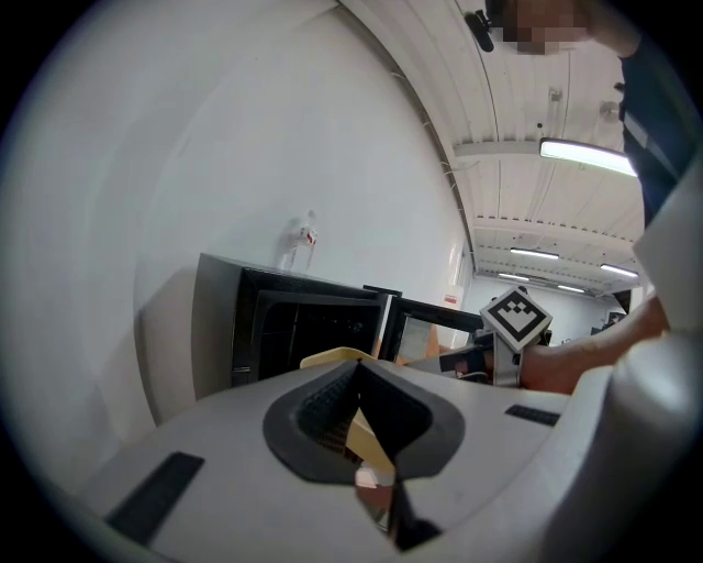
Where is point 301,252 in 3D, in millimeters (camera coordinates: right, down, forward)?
(-180, -93, 552)

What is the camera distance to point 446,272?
2.425 metres

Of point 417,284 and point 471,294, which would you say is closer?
point 417,284

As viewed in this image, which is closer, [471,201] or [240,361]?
[240,361]

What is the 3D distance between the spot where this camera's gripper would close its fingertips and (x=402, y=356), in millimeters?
356

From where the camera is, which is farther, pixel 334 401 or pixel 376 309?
pixel 376 309

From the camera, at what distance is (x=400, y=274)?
1.248m

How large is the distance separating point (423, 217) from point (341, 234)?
106.5 cm

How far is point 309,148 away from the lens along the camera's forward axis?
538 mm

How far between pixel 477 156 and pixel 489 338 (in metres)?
2.322

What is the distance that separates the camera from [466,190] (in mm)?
2191

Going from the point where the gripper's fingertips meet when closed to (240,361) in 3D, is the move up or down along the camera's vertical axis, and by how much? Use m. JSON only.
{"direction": "down", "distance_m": 0.035}

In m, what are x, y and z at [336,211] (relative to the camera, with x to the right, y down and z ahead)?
(-0.076, -0.300, 0.699)

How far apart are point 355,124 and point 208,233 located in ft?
2.753

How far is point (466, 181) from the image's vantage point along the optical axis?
2066 mm

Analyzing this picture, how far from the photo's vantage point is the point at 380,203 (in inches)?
36.54

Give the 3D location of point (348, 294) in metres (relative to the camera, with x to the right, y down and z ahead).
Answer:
(-0.009, 0.027, 0.301)

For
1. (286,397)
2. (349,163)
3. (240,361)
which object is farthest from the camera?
(349,163)

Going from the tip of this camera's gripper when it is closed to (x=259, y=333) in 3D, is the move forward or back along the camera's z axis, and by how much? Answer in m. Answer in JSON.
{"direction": "forward", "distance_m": 0.055}

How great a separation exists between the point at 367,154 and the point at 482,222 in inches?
136.74

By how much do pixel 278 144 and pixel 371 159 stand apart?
1.793 feet

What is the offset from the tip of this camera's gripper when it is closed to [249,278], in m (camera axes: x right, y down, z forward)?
(-0.112, -0.054, 0.040)

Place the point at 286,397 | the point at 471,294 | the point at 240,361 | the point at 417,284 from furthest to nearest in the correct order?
the point at 471,294, the point at 417,284, the point at 240,361, the point at 286,397

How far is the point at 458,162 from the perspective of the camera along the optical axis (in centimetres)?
159.0

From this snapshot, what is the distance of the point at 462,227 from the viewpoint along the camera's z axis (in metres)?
3.219

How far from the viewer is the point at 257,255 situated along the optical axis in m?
0.491

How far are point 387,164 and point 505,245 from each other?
15.334ft
